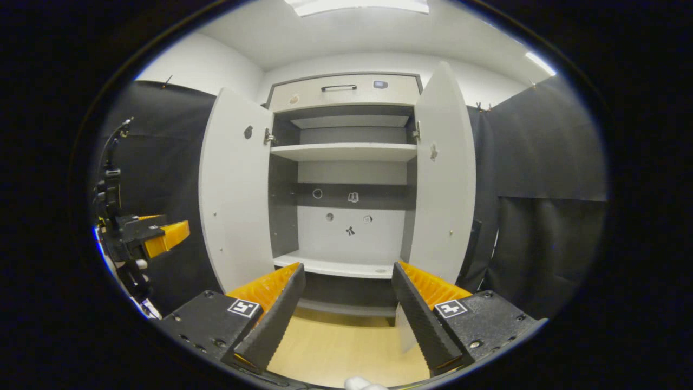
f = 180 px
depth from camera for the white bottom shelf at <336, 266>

54.3 cm.

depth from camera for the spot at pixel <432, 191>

29.9 cm.

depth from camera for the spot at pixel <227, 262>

26.8 cm.

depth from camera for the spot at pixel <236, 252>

30.5 cm.

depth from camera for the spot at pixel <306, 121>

55.5 cm.

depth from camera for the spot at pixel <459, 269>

16.9 cm.

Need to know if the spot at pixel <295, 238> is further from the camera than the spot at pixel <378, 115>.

Yes.

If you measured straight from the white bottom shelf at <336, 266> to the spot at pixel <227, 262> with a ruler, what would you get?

36.3 cm.

